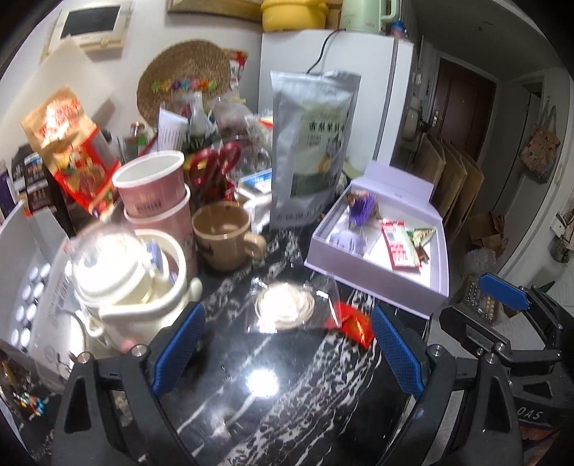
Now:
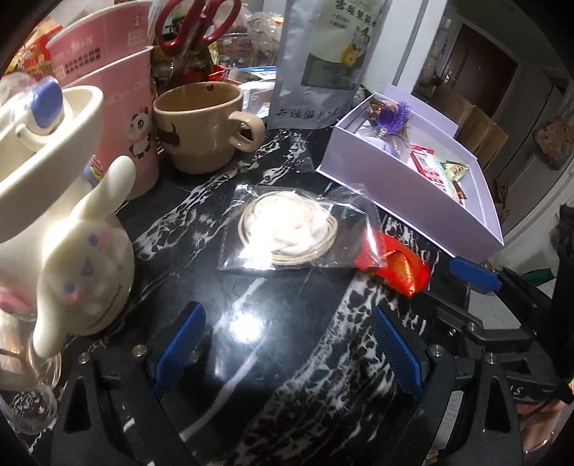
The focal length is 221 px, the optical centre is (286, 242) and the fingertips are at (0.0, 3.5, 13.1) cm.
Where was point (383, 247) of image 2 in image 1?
[341, 316]
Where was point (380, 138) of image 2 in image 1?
[351, 231]
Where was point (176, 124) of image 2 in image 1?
[211, 244]
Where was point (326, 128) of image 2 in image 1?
[313, 223]
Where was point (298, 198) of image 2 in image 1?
[290, 288]
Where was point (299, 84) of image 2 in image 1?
[289, 196]
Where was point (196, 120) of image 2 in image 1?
[224, 242]
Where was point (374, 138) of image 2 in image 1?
[346, 231]
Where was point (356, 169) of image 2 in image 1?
[330, 263]
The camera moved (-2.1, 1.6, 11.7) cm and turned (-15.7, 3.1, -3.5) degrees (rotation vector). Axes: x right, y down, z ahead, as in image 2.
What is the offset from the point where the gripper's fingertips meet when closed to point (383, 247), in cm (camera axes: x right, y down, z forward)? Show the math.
Same point in image 1: (341, 316)
Lens distortion: small
With the camera's turn undone = (341, 316) rotated by (15.7, -3.1, 3.5) degrees = (323, 255)
Parallax in x = 323 − 383 = -60 px
Pixels from centre = 323 − 286 = 37 px
Depth = (focal length × move right − pixels from centre × move ahead) / parallax = (221 × (-2.1) − 37 × 11.7) / (-60) = (-464.1 − 432.9) / (-60) = -897 / (-60) = 14.9 cm
Right of the camera ≈ 7.1 cm
Down from the camera ≈ 0.4 cm
Offset = (right, down, depth) − fingertips = (7.1, 0.4, 14.9) − (0.0, 3.5, 13.1) = (7.1, -3.1, 1.8) cm
Between the fingers? no
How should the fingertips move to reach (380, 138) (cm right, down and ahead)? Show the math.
Same point in image 1: (351, 231)
Lens distortion: too large to triangulate
Estimated depth ≈ 23.2 cm
Right of the camera ≈ 11.6 cm
Down from the camera ≈ -12.8 cm
Offset = (right, down, depth) − fingertips = (11.6, -12.8, 23.2) − (0.0, 3.5, 13.1) = (11.6, -16.3, 10.1) cm
Between the fingers? no
